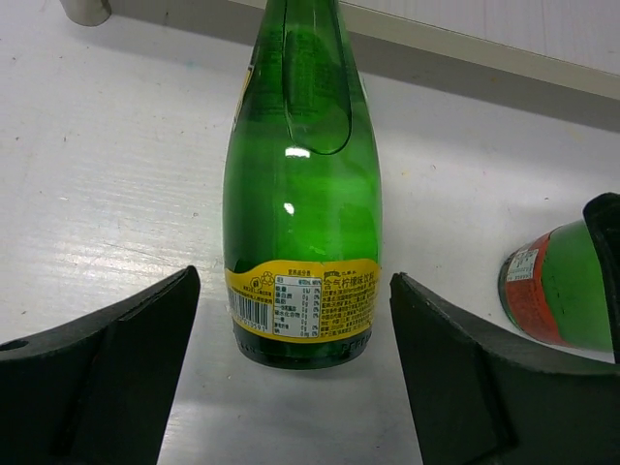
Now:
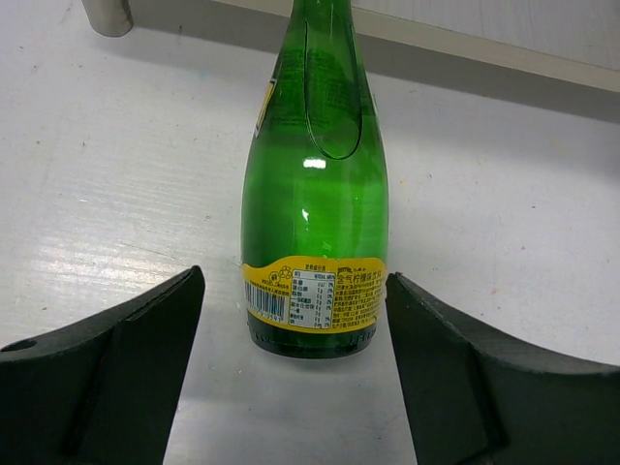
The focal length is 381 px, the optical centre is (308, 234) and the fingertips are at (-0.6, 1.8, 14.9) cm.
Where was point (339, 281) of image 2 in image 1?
[326, 286]
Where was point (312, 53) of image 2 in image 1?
[294, 34]
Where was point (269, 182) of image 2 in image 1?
[250, 179]
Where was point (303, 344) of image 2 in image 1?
[291, 354]
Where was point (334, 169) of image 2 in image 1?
[321, 164]
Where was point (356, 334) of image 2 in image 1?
[348, 342]
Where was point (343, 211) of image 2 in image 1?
[330, 211]
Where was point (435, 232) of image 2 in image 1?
[439, 227]
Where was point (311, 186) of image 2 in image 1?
[295, 184]
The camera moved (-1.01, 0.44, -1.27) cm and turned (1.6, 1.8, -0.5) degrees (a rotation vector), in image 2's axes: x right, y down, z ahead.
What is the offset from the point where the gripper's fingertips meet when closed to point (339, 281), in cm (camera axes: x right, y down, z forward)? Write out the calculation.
Match in image 1: (326, 286)
Lens distortion: small
With the camera's turn undone = (326, 286) rotated by (-1.6, -1.8, 0.5) degrees = (314, 297)
Shift in x = 314 - 339 = -25 px
Pixels from centre = 314 - 308 = 6 px
Depth = (focal length * move right - pixels from centre * move ahead) / shift = (381 * (-1.01) - 6 * (-1.27)) / (-25) = (-384.81 - (-7.62)) / (-25) = -377.19 / (-25) = 15.1 cm
Right of the camera = (x - centre x) * depth / focal length = (339 - 308) * 15.1 / 381 = 1.2 cm
Down from the camera = (y - centre y) * depth / focal length = (281 - 234) * 15.1 / 381 = 1.9 cm
From the fingertips = (right, down, depth) - fingertips = (1.2, 1.9, 15.1) - (-0.6, 1.8, 14.9) = (1.8, 0.1, 0.2) cm
Would the fingertips close on that exact spot? yes
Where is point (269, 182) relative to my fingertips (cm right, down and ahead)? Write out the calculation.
Match in image 1: (250, 179)
Lens distortion: small
With the camera's turn undone = (250, 179) rotated by (-1.6, -1.8, 0.5) degrees = (238, 189)
Shift in x = 238 - 269 = -31 px
Pixels from centre = 238 - 308 = -70 px
Depth = (focal length * move right - pixels from centre * move ahead) / shift = (381 * (-1.01) - (-70) * (-1.27)) / (-31) = (-384.81 - 88.9) / (-31) = -473.71 / (-31) = 15.3 cm
Right of the camera = (x - centre x) * depth / focal length = (269 - 308) * 15.3 / 381 = -1.6 cm
Down from the camera = (y - centre y) * depth / focal length = (182 - 234) * 15.3 / 381 = -2.1 cm
From the fingertips = (right, down, depth) - fingertips = (-1.6, -2.1, 15.3) - (-0.6, 1.8, 14.9) = (-1.0, -3.9, 0.4) cm
Would the fingertips close on that exact spot? no
